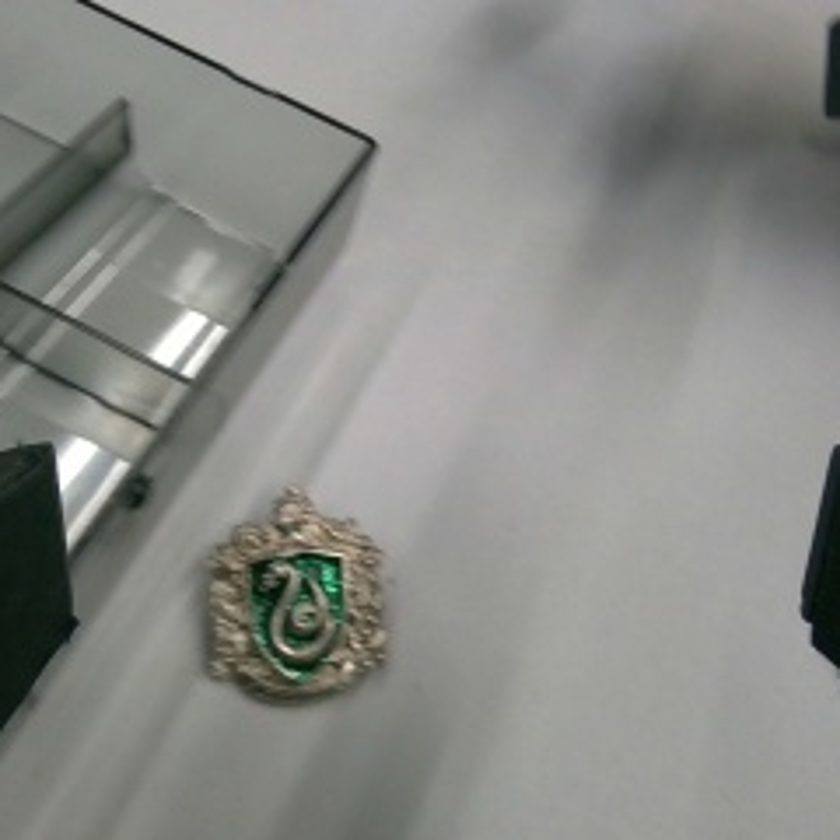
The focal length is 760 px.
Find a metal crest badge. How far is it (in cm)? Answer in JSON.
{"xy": [299, 586], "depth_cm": 14.4}
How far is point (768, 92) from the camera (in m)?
0.295
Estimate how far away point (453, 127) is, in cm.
24.2
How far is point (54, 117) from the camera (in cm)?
19.3
